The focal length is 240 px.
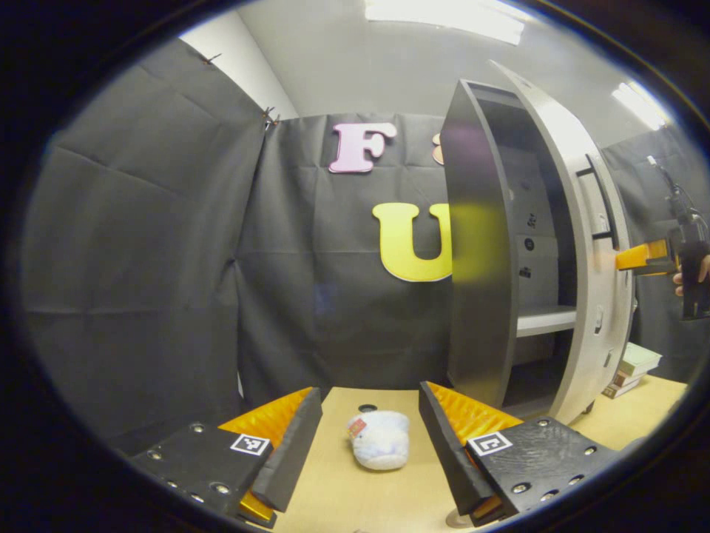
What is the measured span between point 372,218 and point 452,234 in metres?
0.323

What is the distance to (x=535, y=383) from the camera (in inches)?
15.13

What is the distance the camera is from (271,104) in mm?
1631

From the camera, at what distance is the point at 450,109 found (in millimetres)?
526

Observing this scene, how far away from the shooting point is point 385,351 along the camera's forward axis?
0.776m

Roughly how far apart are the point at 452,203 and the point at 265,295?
740mm

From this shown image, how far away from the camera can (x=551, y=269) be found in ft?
1.908

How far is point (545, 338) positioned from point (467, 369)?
0.335m

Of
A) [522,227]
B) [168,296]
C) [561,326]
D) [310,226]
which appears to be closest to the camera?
[561,326]

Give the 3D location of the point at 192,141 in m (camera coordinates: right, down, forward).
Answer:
(-0.590, -0.506, 0.577)

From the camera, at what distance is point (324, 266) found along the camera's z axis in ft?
2.772

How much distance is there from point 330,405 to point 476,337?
1.682ft

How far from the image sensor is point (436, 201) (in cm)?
85.8

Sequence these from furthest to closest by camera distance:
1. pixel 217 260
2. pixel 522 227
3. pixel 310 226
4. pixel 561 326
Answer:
pixel 310 226, pixel 217 260, pixel 522 227, pixel 561 326

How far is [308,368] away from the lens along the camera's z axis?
0.820m

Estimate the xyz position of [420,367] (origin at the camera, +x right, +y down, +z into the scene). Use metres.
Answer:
(0.229, 0.410, 0.748)

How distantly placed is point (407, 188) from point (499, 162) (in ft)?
1.873

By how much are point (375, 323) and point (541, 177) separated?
0.891m

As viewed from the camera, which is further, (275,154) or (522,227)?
(275,154)

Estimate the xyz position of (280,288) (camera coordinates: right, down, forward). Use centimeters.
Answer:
(-27.7, 9.1, 84.4)

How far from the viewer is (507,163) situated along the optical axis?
25.47 inches

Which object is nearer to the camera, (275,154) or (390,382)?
(390,382)
